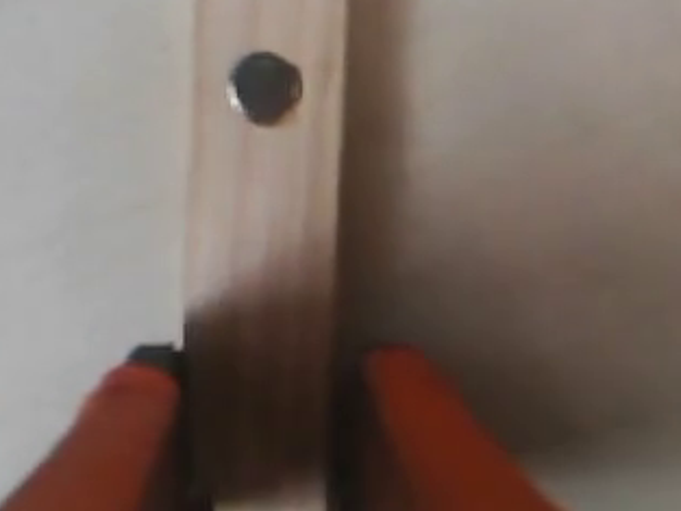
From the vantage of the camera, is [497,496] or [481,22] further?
[481,22]

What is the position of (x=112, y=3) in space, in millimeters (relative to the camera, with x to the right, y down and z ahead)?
(-25, -27, 114)

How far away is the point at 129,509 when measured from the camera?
0.08m

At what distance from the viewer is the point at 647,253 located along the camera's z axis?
0.12m

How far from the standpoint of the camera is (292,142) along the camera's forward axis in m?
0.11

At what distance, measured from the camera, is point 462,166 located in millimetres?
115

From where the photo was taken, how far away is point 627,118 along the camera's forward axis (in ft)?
0.37

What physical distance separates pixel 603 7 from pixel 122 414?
0.06 m

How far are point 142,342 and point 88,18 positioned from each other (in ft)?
0.12

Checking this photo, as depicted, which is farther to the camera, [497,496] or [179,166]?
[179,166]

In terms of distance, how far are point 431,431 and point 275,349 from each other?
26 millimetres

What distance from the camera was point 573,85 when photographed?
11.2 centimetres

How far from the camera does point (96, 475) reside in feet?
0.29

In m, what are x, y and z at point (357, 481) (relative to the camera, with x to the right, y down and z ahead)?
(0.002, 0.024, 0.118)

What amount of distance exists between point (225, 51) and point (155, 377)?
0.114 feet

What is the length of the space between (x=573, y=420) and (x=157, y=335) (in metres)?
0.05

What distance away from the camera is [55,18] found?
11.5cm

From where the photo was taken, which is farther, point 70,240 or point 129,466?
point 70,240

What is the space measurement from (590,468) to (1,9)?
8.2 centimetres

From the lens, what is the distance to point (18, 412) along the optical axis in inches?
4.98

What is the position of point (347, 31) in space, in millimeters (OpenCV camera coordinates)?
(1, -24, 111)
